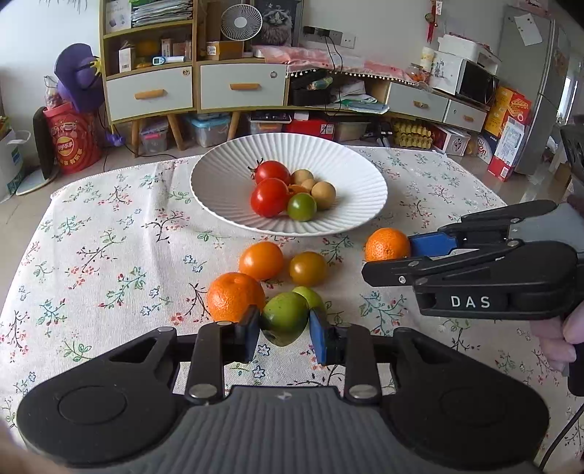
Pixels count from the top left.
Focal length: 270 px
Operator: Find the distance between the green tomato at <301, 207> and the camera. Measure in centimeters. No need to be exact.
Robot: Roughly 24 centimeters from the viewpoint.
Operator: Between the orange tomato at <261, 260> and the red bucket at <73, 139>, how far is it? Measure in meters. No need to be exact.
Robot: I get 1.24 meters.
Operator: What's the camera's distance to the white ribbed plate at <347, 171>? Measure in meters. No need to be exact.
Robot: It's 0.32 meters away.
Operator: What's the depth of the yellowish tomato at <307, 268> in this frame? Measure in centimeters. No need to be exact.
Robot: Somewhere near 22 centimeters.
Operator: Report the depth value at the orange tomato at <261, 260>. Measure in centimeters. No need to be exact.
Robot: Looks like 22 centimeters.
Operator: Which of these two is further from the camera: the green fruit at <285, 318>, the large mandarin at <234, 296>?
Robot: The large mandarin is further.
